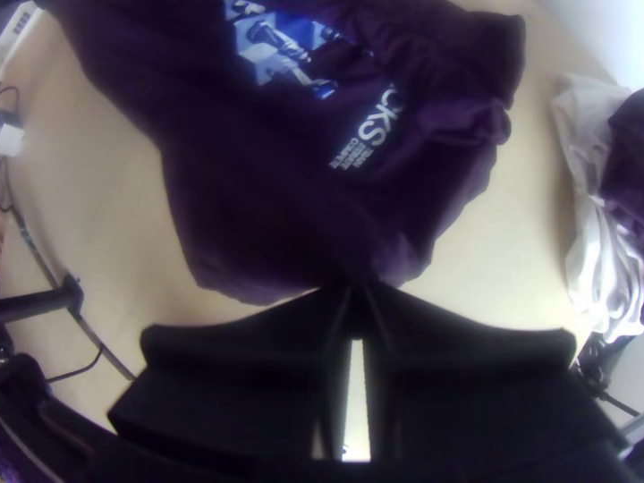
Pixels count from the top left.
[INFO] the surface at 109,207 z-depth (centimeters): 31
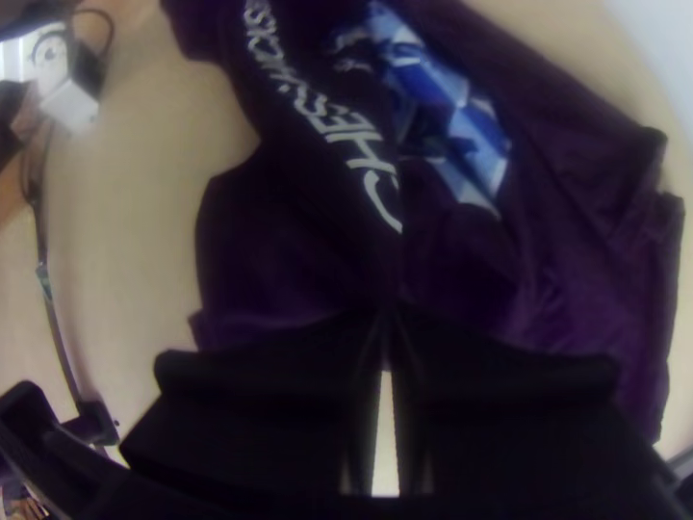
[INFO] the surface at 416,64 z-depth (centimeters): 18
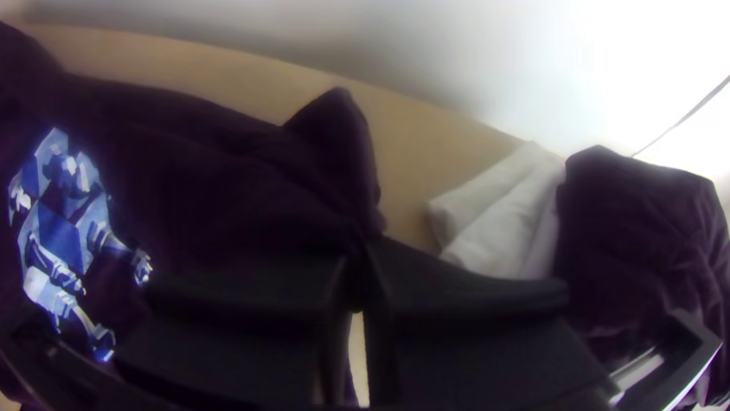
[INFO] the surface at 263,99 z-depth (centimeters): 24
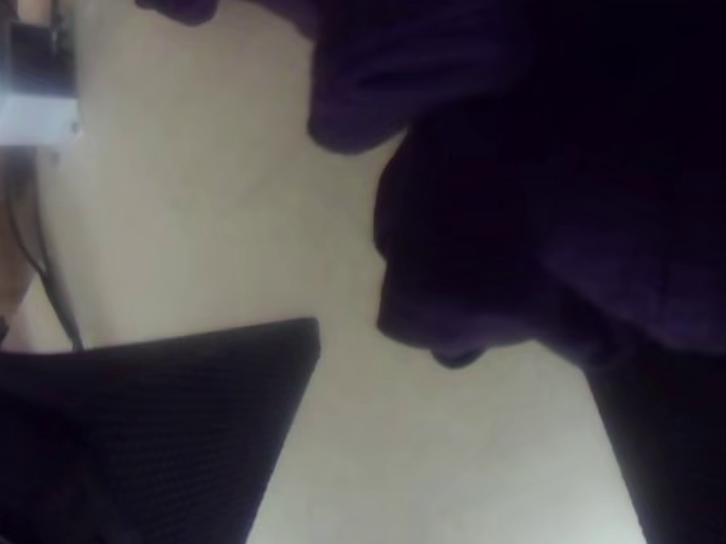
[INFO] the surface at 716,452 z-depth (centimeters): 6
